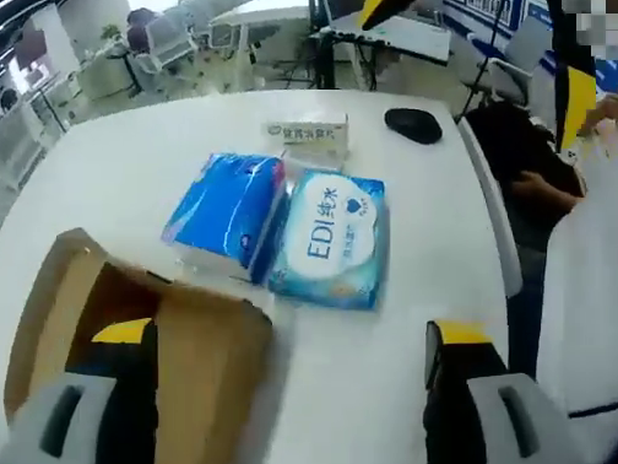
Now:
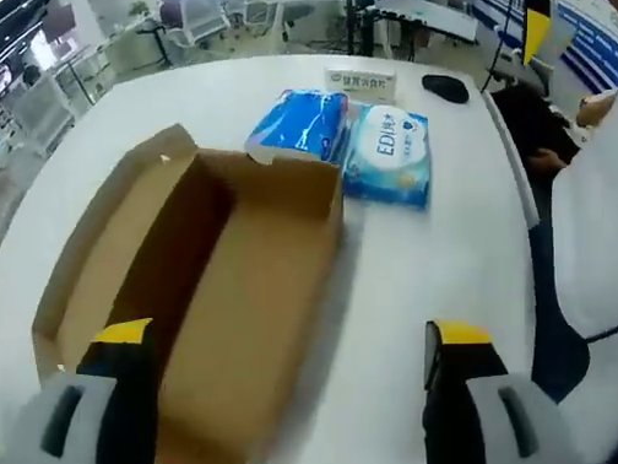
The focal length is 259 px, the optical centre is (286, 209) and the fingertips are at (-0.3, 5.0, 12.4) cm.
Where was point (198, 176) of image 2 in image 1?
[112, 281]
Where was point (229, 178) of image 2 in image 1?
[142, 284]
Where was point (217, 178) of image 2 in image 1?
[132, 282]
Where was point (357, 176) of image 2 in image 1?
[283, 283]
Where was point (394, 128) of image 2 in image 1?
[334, 213]
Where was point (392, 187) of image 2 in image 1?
[328, 295]
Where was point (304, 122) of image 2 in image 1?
[226, 208]
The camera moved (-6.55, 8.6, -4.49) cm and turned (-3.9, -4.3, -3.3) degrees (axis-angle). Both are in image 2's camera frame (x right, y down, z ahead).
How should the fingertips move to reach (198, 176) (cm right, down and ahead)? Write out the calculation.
Match in image 1: (112, 281)
Lens distortion: too large to triangulate
Depth ≈ 27.0 cm
Right of the camera ≈ -9.7 cm
Down from the camera ≈ -3.7 cm
Offset = (right, down, depth) − fingertips = (-9.7, -3.7, 27.0) − (-0.3, 5.0, 12.4) = (-9.4, -8.7, 14.6) cm
Between the fingers? no
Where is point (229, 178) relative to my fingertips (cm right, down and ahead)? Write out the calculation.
Match in image 1: (142, 284)
Lens distortion: too large to triangulate
Depth ≈ 28.3 cm
Right of the camera ≈ -6.4 cm
Down from the camera ≈ -3.5 cm
Offset = (right, down, depth) − fingertips = (-6.4, -3.5, 28.3) − (-0.3, 5.0, 12.4) = (-6.1, -8.5, 15.9) cm
Between the fingers? no
